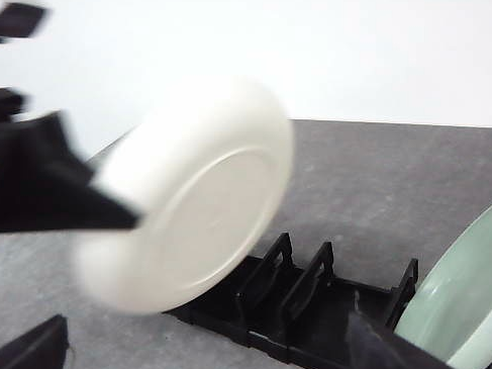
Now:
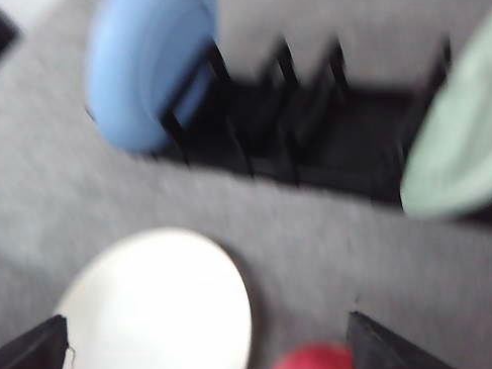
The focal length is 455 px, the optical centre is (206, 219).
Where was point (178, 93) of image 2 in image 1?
hidden
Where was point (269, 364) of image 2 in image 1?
out of view
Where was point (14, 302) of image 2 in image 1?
out of view
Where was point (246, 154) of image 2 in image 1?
[246, 322]
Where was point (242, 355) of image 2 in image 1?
out of view
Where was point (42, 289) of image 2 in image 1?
out of view
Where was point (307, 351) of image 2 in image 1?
out of view
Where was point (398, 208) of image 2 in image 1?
out of view
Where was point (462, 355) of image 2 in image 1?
out of view
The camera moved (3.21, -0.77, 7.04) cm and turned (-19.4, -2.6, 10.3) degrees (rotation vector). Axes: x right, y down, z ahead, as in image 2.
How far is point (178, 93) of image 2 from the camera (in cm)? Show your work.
Same point in image 1: hidden, so can't triangulate
Depth ≈ 44.4 cm
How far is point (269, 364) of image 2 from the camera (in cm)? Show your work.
Same point in image 1: out of view, so can't triangulate
Depth ≈ 34.4 cm
